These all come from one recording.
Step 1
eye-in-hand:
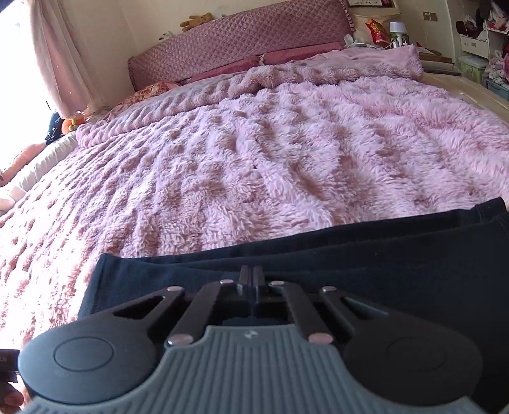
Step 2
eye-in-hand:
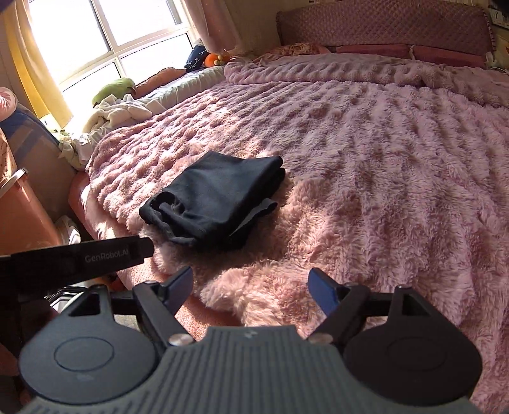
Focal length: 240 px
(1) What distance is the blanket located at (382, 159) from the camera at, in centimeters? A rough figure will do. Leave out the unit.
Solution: 37
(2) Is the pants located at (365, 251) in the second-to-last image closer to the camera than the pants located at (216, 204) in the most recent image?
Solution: yes
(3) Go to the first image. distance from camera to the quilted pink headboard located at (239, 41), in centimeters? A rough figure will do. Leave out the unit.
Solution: 152
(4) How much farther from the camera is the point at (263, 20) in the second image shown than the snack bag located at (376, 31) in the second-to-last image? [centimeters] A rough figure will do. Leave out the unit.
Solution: 62
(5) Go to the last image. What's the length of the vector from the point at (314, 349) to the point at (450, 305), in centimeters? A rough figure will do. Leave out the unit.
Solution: 25
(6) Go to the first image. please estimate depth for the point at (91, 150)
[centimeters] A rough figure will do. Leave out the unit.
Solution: 98
